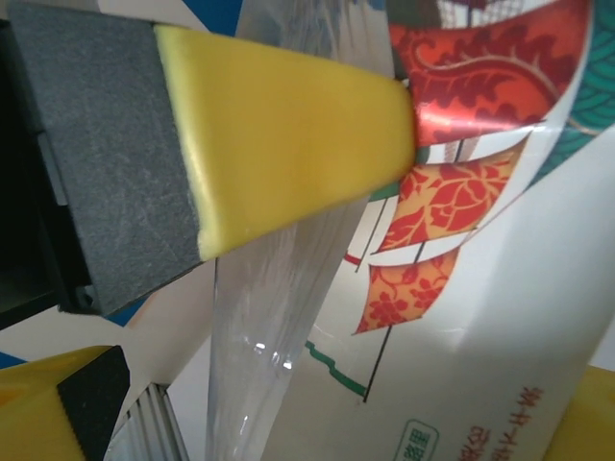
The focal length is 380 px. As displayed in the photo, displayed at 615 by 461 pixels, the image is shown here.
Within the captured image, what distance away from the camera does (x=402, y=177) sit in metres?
0.07

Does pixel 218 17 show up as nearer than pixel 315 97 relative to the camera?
No

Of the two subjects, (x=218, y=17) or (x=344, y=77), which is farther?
(x=218, y=17)

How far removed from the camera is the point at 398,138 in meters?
0.07

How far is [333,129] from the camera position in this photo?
0.06 metres

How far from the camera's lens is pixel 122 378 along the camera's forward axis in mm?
94

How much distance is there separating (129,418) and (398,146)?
2.871ft

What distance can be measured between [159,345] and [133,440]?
17.5 centimetres

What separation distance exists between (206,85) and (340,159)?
0.02 m

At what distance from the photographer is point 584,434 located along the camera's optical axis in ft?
0.22

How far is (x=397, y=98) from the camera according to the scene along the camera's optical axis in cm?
6.5

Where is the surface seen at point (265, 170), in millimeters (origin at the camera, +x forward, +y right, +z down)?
(59, -6, -9)

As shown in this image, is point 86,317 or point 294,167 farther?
point 86,317

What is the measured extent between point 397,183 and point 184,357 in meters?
0.82

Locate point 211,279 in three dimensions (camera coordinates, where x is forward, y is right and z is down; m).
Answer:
(0.778, -0.193, 0.102)

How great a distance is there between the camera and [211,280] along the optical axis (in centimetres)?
77.8

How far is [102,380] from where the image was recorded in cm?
8.4

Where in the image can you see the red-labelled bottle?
[461, 182]
